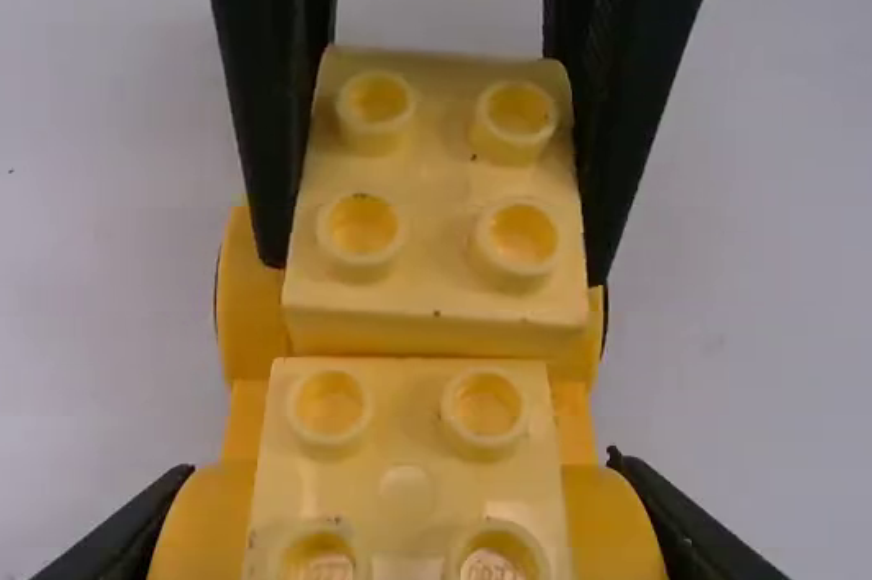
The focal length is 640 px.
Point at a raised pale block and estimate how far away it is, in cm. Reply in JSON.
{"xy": [435, 194], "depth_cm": 7.2}
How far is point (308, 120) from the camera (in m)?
0.076
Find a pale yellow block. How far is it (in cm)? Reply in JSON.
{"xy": [408, 482], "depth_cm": 6.2}
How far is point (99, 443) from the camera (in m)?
0.109
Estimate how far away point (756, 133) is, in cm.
15.2
